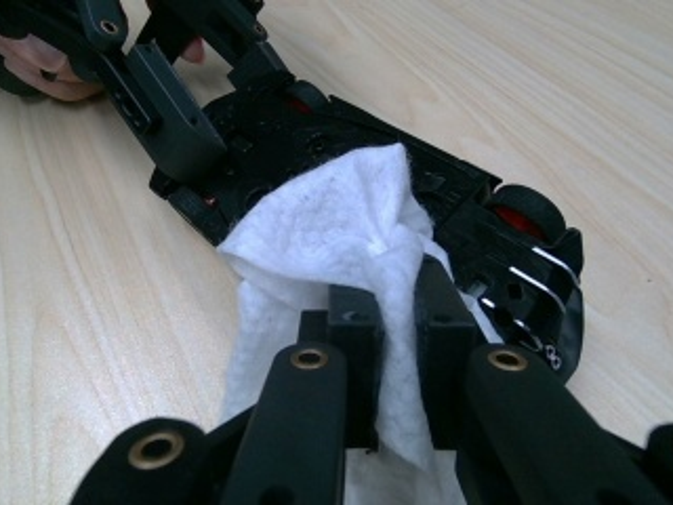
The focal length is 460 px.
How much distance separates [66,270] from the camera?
0.540ft

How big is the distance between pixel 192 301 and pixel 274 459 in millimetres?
113

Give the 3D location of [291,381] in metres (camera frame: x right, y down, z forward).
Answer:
(-0.006, 0.018, 0.064)

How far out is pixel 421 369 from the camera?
0.252ft

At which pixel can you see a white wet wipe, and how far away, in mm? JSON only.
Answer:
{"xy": [333, 240], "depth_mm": 89}

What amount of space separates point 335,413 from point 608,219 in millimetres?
159

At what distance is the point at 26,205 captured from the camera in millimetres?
184

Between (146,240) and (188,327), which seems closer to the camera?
(188,327)

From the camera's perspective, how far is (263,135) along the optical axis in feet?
0.523

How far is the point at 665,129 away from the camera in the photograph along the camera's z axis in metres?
0.205

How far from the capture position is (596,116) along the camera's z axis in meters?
0.211

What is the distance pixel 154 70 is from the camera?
0.138 metres

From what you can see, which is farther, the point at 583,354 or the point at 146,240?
the point at 146,240

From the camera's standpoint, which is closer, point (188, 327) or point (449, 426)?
point (449, 426)

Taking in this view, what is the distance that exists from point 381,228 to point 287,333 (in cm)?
2.9

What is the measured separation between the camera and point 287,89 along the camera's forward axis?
17.1 centimetres

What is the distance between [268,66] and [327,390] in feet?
0.523

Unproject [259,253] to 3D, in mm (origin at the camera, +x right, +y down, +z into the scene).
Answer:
(-15, 0, 91)
